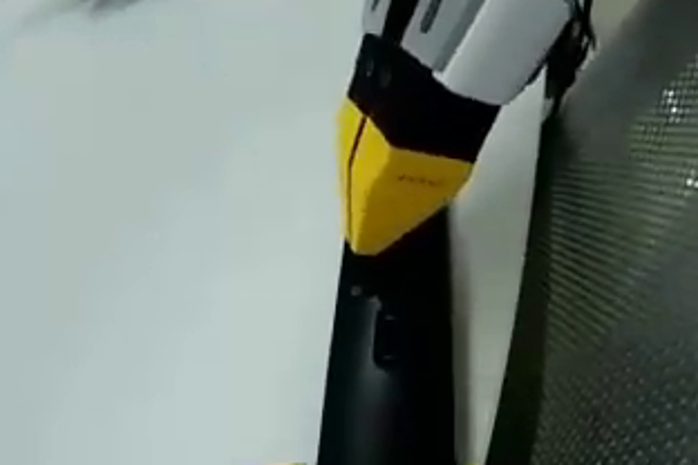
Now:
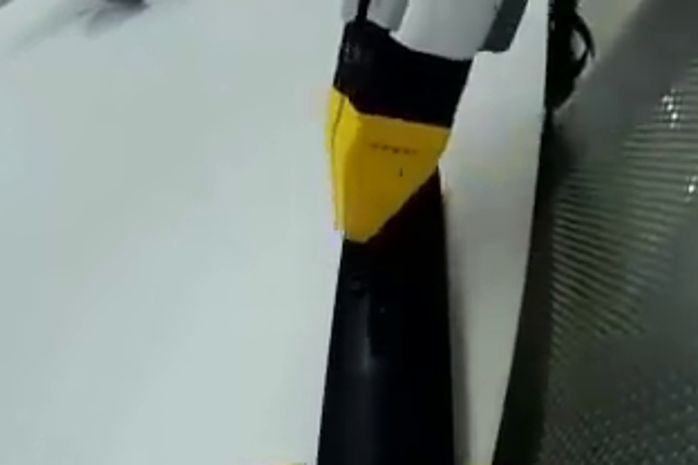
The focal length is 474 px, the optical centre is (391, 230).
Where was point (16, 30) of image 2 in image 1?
[17, 17]
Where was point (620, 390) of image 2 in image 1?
[616, 382]
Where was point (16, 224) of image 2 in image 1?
[17, 212]
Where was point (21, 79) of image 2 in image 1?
[22, 67]
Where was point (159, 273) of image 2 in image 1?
[160, 261]
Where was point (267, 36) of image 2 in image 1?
[269, 25]
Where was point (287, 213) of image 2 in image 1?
[288, 202]
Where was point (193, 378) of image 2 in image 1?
[193, 366]
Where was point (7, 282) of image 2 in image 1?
[8, 270]
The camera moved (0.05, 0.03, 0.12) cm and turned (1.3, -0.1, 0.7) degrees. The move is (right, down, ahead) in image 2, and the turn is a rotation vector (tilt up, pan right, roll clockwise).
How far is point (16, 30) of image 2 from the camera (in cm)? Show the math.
Match in image 1: (17, 17)
Lens distortion: too large to triangulate
Depth by eye ≈ 49.3 cm
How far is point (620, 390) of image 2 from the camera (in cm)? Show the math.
Match in image 1: (616, 382)
Lens distortion: too large to triangulate
Depth by eye ≈ 12.6 cm
